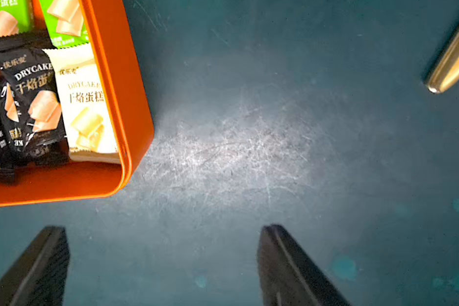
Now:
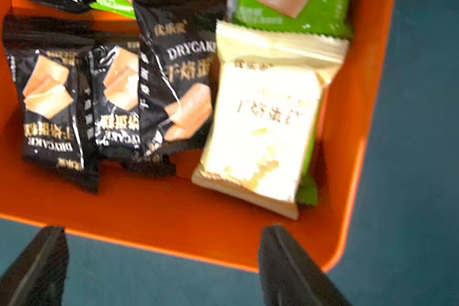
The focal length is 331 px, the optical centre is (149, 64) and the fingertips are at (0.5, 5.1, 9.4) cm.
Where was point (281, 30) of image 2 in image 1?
[74, 45]
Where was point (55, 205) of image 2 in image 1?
out of view
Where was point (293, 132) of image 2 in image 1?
[100, 105]
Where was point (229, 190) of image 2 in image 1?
[90, 157]
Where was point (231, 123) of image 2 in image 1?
[70, 111]
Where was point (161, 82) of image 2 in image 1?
[21, 95]
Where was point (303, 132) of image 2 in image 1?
[104, 102]
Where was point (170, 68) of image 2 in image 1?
[19, 85]
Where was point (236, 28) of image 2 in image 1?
[53, 51]
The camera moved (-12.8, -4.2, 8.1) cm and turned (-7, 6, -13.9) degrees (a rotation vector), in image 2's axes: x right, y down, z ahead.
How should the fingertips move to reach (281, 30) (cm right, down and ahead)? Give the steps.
In image 1: (74, 45)
Lens distortion: small
Corrected for the turn = (74, 45) rotated by (7, -6, 13.9) degrees = (47, -20)
Parallax in x = 47 − 281 = -234 px
Pixels from centre = 47 − 149 = -102 px
Depth = (focal length × move right − pixels from centre × move ahead) ÷ parallax = (331 × (-12.8) − (-102) × 8.1) ÷ (-234) = (-4236.8 − (-826.2)) ÷ (-234) = -3410.6 ÷ (-234) = 14.6 cm
Right of the camera = (x − centre x) × depth ÷ focal length = (281 − 149) × 14.6 ÷ 331 = 5.8 cm
Down from the camera = (y − centre y) × depth ÷ focal length = (30 − 64) × 14.6 ÷ 331 = -1.5 cm
Offset = (right, down, depth) − fingertips = (5.8, -1.5, 14.6) − (0.5, 5.1, 9.4) = (5.3, -6.6, 5.2) cm
Between the fingers? no
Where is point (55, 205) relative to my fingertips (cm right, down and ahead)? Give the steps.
In image 1: out of view, so can't triangulate
Depth ≈ 18.3 cm
Right of the camera ≈ -5.2 cm
Down from the camera ≈ 7.3 cm
Offset = (right, down, depth) − fingertips = (-5.2, 7.3, 18.3) − (0.5, 5.1, 9.4) = (-5.7, 2.2, 8.9) cm
Between the fingers? no
